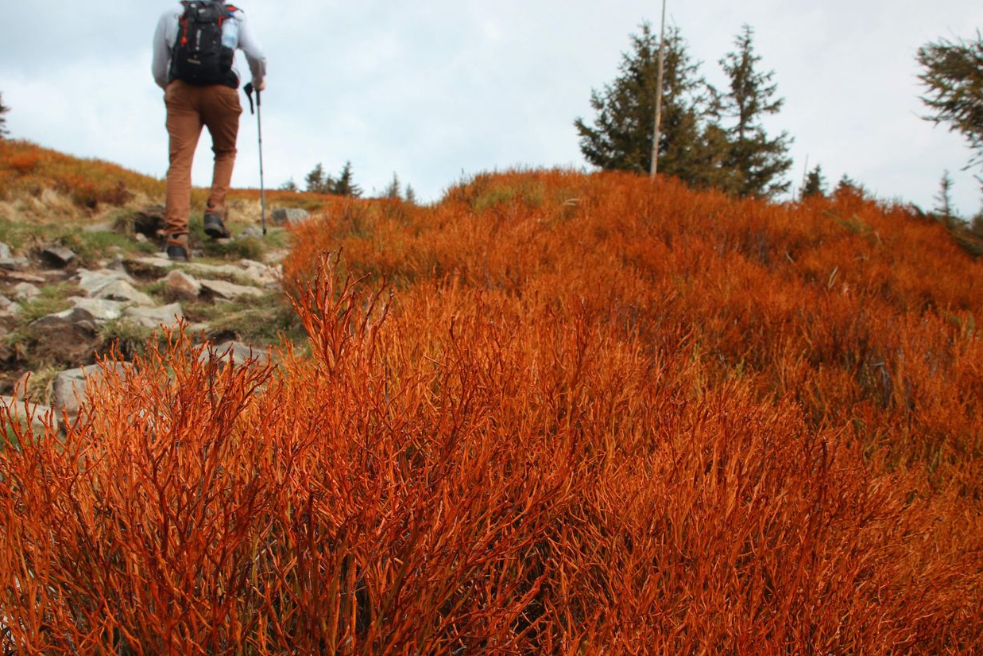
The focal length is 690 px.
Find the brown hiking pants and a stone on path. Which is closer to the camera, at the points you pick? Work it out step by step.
Brown hiking pants: at (185, 141), depth ≈ 431.0 cm
Stone on path: at (77, 386), depth ≈ 221.6 cm
Compare the depths: 221.6 < 431.0
Closer: stone on path
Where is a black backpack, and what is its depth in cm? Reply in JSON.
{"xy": [203, 45], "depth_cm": 418.6}
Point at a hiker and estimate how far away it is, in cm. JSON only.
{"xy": [201, 99], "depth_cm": 434.3}
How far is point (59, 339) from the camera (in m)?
2.737
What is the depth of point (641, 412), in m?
1.856
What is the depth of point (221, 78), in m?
4.290
